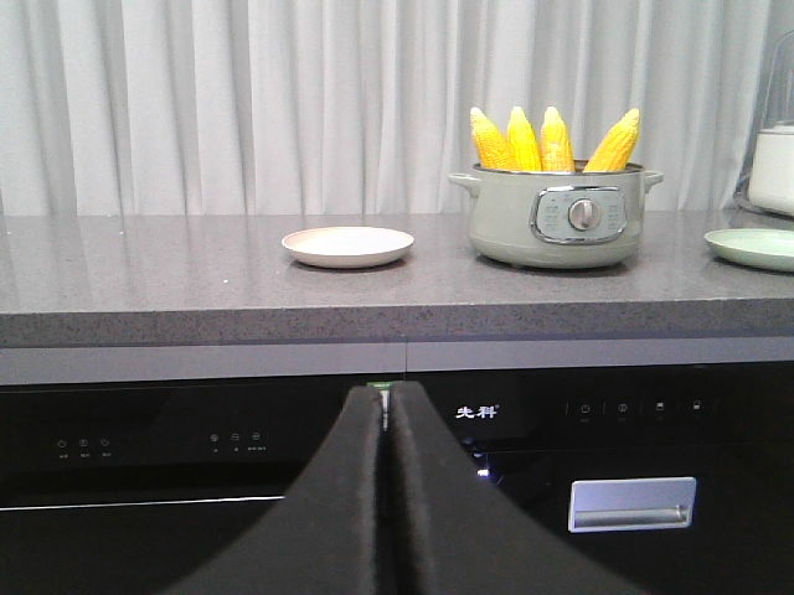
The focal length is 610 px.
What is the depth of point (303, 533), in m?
0.07
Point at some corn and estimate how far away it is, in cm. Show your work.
Location: (611, 158)
Edges: (604, 136), (630, 153)
Size in the image = sqrt((630 - 604)^2 + (153 - 136)^2) = 31 px
Actual size: about 4.3 cm
Distance from the camera = focal length * actual size / size in the image = 610 * 4.3 / 31 = 84.6 cm
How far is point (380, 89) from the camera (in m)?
1.24
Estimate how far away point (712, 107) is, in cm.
126.9
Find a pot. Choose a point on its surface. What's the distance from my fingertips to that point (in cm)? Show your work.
Where the fingertips would meet: pixel (383, 425), depth: about 12.0 cm
Pot: pixel (550, 220), depth: about 77.4 cm
Forward = object depth - fingertip depth = 77.4 - 12.0 = 65.4 cm
Right of the fingertips: about 21.1 cm
Down from the fingertips: about -9.6 cm
Distance = sqrt(forward^2 + right^2 + down^2) = sqrt(65.4^2 + 21.1^2 + (-9.6)^2) = 69.4 cm
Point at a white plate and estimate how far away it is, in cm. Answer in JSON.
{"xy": [767, 242], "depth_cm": 93.1}
